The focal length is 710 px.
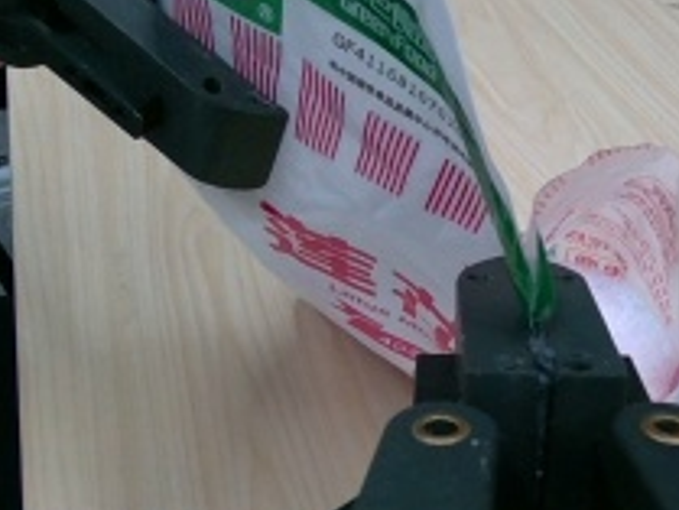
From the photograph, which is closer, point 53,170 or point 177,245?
point 177,245

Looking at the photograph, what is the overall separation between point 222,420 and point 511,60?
25.2cm

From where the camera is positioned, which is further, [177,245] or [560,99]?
[560,99]

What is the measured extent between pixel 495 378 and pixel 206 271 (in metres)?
0.22

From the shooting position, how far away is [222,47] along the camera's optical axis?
118mm

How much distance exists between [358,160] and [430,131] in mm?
17

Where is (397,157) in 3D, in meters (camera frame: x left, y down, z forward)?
(-0.009, -0.014, 0.104)

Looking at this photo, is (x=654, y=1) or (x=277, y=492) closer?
(x=277, y=492)

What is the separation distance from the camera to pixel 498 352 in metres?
0.08

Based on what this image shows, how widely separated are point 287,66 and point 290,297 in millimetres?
179

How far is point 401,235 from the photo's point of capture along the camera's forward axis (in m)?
0.12

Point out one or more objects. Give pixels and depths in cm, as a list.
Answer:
- bag (320, 128): 10.7 cm

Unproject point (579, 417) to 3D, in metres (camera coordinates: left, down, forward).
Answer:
(-0.027, 0.018, 0.075)

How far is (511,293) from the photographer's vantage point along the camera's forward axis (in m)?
0.10

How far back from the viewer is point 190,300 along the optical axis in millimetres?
277

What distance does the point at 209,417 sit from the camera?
0.24m

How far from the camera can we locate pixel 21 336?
271 millimetres

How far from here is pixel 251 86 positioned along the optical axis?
108 mm
